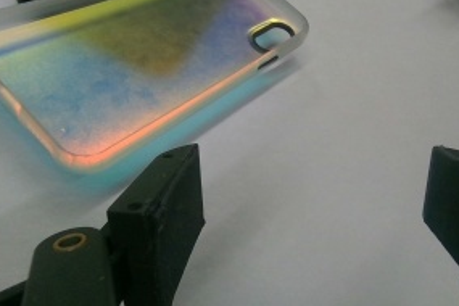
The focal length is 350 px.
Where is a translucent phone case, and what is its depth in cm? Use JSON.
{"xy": [103, 58], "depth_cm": 16.2}
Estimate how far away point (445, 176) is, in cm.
9.4
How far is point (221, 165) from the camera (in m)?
0.159
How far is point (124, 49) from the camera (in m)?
0.168
